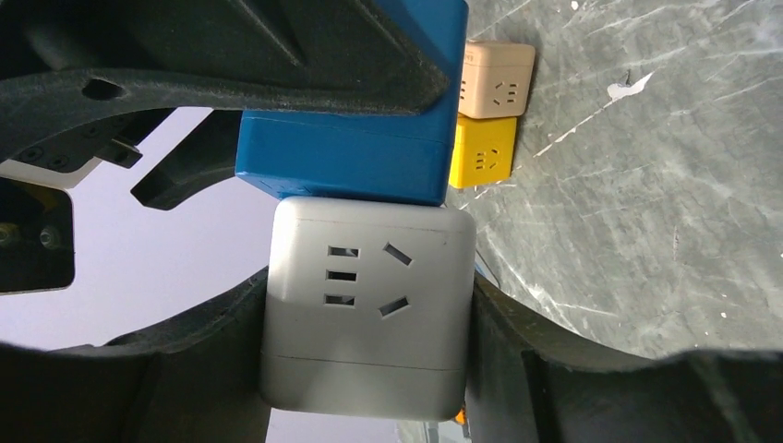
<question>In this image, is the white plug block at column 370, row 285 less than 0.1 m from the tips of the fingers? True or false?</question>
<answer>true</answer>
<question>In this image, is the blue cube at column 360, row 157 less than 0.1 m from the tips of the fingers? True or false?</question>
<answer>true</answer>
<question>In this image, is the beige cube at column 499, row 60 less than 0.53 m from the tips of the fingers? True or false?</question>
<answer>true</answer>
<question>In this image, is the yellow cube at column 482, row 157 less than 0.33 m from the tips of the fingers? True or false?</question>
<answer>true</answer>
